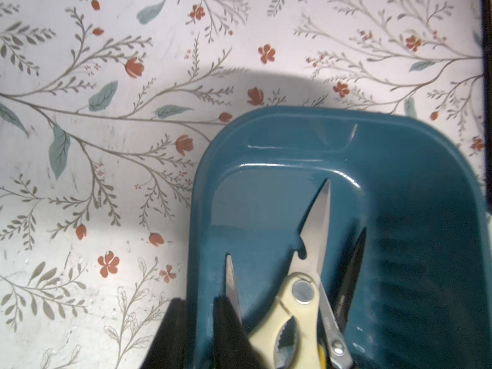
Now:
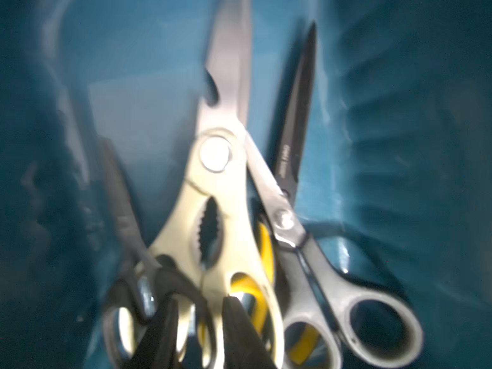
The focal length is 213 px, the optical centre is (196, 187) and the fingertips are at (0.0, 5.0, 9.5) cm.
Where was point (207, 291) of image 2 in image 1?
out of view
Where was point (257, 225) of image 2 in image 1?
[319, 347]
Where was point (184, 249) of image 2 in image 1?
[271, 351]
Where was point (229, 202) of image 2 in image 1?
[306, 325]
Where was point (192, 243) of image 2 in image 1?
[275, 347]
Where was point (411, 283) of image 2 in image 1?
out of view
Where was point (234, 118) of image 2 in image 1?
[315, 271]
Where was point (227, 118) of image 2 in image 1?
[310, 269]
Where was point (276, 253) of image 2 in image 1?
out of view
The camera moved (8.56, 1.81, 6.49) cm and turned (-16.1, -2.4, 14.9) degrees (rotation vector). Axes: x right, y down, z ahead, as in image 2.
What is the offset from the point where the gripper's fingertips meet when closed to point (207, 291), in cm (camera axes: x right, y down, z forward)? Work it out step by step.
Same point in image 1: out of view, so can't triangulate
Estimated depth ≈ 9.5 cm
Right of the camera ≈ 0.5 cm
Down from the camera ≈ 4.3 cm
From the fingertips = (right, down, depth) − fingertips = (0.5, 4.3, 9.5) − (0.0, 5.0, 9.5) = (0.5, -0.7, 0.0) cm
Would the fingertips close on that exact spot? yes
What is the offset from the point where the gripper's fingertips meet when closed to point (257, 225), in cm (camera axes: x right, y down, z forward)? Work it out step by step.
Same point in image 1: (319, 347)
Lens distortion: small
With the camera's turn undone = (319, 347) rotated by (16.1, 2.4, -14.9) degrees = (340, 239)
Shift in x = 340 − 257 = 83 px
Pixels from centre = 340 − 196 = 144 px
Depth = (focal length × move right − pixels from centre × move ahead) / shift = (213 × 8.56 − 144 × 6.49) / 83 = (1823.28 − 934.56) / 83 = 888.72 / 83 = 10.7 cm
Right of the camera = (x − centre x) × depth / focal length = (257 − 196) × 10.7 / 213 = 3.1 cm
Down from the camera = (y − centre y) × depth / focal length = (225 − 187) × 10.7 / 213 = 1.9 cm
From the fingertips = (right, down, depth) − fingertips = (3.1, 1.9, 10.7) − (0.0, 5.0, 9.5) = (3.1, -3.1, 1.2) cm
Would the fingertips close on that exact spot? no
